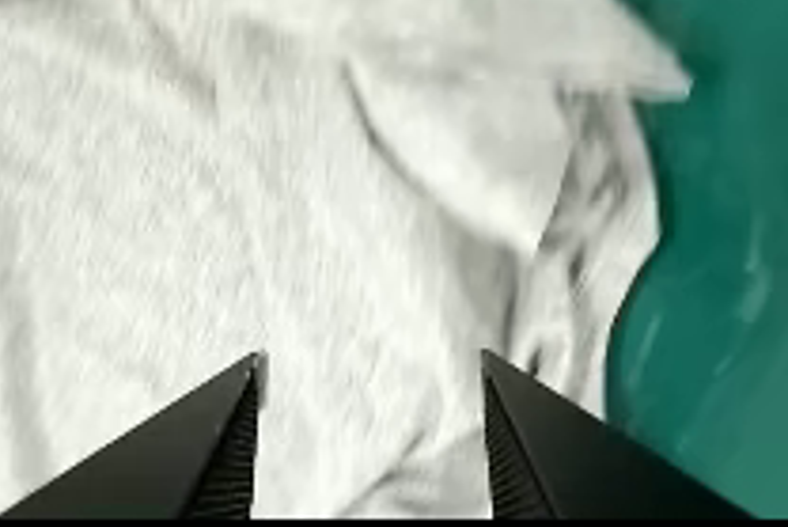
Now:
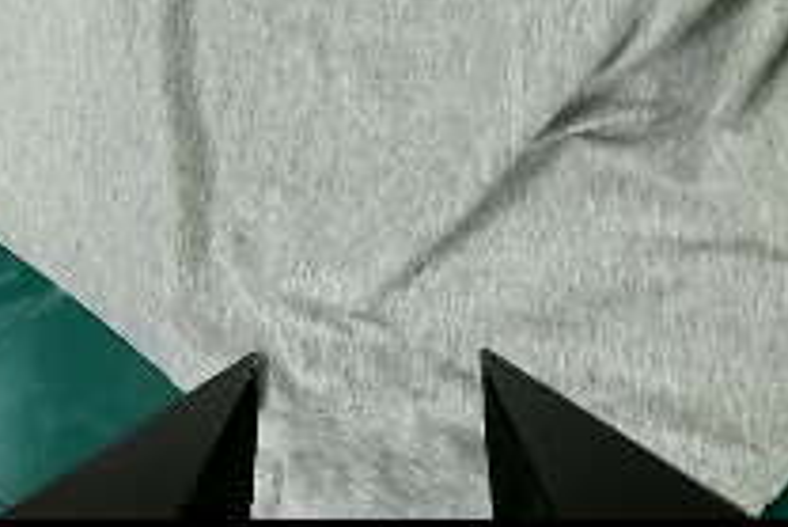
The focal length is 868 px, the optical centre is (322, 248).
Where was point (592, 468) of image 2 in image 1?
on the gripper
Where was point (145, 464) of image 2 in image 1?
on the gripper
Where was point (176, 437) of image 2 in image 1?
on the gripper
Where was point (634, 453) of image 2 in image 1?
on the gripper
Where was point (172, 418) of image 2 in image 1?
on the gripper
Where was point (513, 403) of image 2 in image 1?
on the gripper
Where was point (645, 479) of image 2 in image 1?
on the gripper
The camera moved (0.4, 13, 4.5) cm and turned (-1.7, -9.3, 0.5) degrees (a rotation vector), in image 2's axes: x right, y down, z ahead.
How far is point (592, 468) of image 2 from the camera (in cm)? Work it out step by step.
Same point in image 1: it moves with the camera, so can't triangulate
Estimated depth ~ 11.9 cm
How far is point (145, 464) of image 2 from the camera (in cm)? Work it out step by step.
Same point in image 1: it moves with the camera, so can't triangulate
Estimated depth ~ 11.8 cm
